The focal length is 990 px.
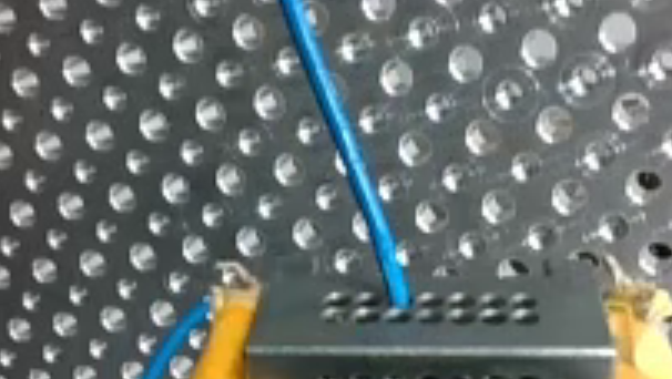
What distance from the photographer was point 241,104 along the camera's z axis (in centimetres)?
29.7

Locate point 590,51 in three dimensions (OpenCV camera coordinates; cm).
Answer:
(6.4, -3.5, 25.1)

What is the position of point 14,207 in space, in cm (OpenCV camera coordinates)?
(-10.7, 0.7, 34.6)

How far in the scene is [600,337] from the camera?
0.376ft

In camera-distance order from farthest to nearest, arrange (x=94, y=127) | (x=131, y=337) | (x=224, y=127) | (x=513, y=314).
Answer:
(x=131, y=337) > (x=94, y=127) > (x=224, y=127) > (x=513, y=314)

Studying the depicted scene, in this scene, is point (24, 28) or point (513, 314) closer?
point (513, 314)

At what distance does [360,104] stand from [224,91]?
0.140 ft

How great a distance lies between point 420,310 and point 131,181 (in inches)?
8.39

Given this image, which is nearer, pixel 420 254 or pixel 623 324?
pixel 623 324

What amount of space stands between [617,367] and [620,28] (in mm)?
149

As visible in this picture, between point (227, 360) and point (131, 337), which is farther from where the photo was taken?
point (131, 337)

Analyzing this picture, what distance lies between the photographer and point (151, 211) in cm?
32.3

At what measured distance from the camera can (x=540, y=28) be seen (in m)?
0.254

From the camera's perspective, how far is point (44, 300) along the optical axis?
35.3cm

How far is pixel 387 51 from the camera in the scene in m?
0.273

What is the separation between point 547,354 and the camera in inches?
4.47

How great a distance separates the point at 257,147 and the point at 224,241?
0.111 feet

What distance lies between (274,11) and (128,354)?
13.5 cm

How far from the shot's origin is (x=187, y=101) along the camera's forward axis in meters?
0.304

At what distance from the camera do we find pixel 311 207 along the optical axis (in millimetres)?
298

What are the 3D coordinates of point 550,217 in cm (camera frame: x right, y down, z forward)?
(5.9, 0.8, 26.9)

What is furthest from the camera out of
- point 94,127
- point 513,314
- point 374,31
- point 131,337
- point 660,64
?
point 131,337

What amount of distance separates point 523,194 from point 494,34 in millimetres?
44
